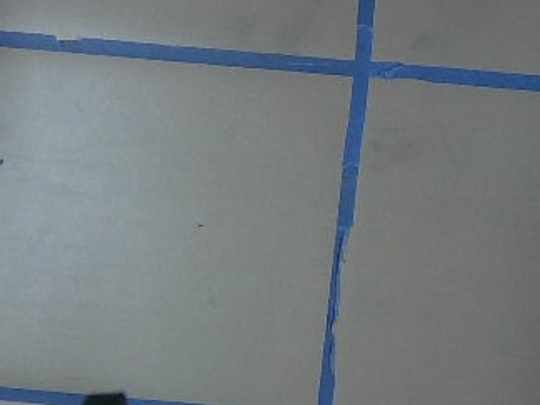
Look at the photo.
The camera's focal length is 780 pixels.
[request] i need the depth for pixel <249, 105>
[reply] About 48 cm from the camera.
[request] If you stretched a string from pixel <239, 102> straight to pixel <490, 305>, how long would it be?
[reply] It comes to 21 cm.
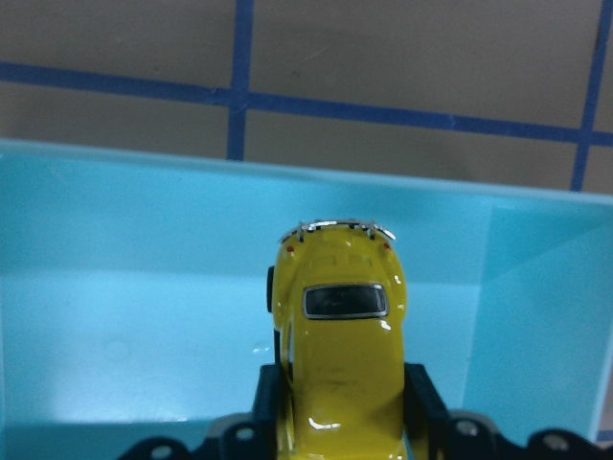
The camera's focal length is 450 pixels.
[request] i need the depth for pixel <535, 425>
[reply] About 26 cm from the camera.
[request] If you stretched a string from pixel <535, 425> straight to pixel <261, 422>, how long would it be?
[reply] It comes to 22 cm.
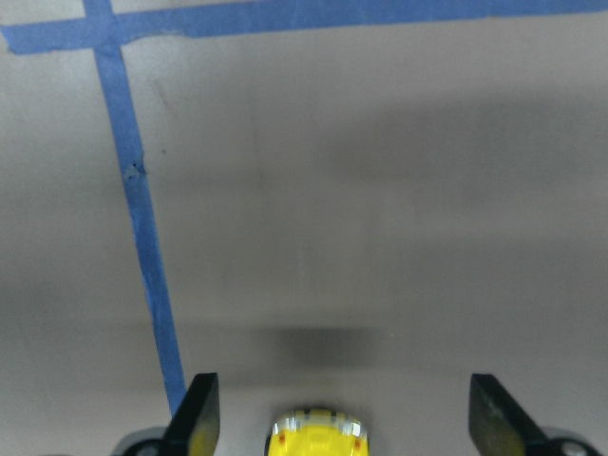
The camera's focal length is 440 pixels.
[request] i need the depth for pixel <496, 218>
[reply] About 17 cm from the camera.
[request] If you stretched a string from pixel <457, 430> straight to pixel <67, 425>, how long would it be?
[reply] It comes to 19 cm.
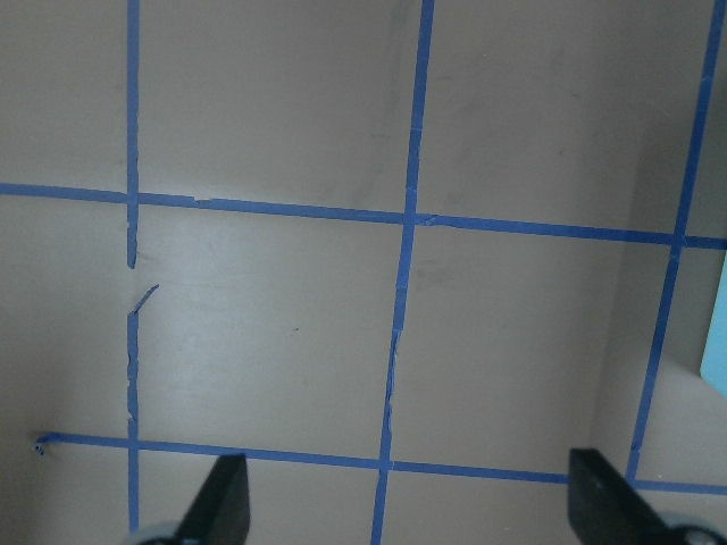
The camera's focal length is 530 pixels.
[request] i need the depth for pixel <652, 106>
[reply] About 44 cm from the camera.
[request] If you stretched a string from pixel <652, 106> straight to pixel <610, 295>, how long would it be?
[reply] It comes to 17 cm.
